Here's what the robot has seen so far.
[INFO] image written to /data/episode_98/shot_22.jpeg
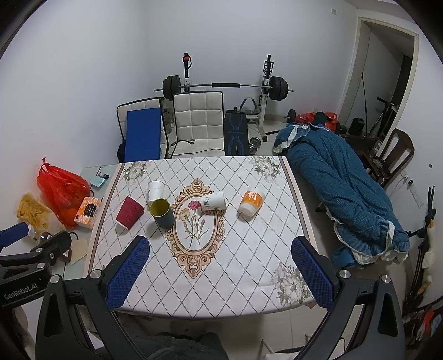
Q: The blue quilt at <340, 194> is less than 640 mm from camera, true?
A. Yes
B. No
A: B. No
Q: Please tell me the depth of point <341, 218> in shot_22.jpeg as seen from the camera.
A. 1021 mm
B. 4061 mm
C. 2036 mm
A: A. 1021 mm
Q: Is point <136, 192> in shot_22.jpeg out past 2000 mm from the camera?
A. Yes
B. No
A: B. No
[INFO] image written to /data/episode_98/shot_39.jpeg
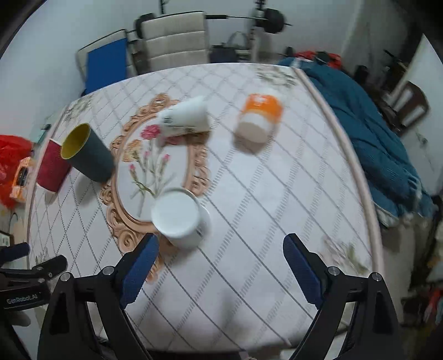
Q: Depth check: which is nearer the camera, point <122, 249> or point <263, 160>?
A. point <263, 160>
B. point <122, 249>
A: B. point <122, 249>
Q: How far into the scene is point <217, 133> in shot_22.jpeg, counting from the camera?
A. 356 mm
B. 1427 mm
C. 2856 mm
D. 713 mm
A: B. 1427 mm
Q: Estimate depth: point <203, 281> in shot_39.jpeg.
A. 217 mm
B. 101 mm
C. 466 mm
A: A. 217 mm
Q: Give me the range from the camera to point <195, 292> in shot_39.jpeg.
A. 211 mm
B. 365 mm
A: A. 211 mm
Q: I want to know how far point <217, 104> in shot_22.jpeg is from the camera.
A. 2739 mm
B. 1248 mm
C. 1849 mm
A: B. 1248 mm
